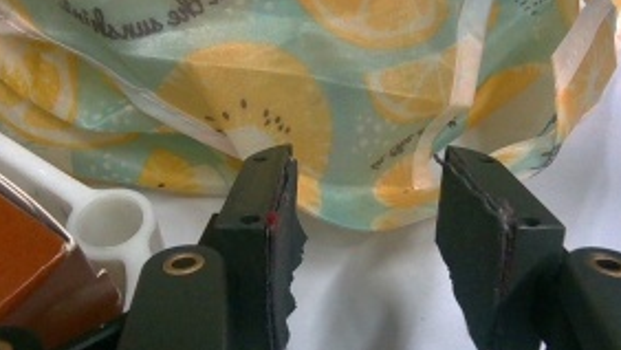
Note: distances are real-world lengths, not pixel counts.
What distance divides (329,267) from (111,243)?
5.9 cm

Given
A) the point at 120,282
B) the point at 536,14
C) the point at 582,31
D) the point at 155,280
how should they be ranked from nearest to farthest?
the point at 155,280
the point at 120,282
the point at 582,31
the point at 536,14

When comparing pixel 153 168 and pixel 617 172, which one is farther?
pixel 617 172

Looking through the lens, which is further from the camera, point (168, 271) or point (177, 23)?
point (177, 23)

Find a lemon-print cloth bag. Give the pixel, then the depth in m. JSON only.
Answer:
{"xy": [298, 40], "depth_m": 0.095}

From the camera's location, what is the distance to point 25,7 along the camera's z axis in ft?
0.28

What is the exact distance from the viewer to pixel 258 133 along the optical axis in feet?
0.32

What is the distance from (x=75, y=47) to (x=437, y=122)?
7.3cm

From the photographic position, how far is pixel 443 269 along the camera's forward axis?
0.437 feet

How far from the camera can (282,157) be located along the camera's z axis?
0.09 metres

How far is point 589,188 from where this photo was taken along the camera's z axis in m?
0.16

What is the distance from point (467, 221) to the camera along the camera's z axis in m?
0.08

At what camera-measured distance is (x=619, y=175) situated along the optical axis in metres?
0.16

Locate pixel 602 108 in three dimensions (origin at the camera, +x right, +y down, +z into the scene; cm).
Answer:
(11.4, -2.6, 18.2)

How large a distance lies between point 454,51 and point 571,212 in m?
0.08

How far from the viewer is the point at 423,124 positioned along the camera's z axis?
103 millimetres

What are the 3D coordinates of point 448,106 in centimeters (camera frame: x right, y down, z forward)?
(3.0, -1.5, 10.2)

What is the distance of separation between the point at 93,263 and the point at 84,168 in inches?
2.02
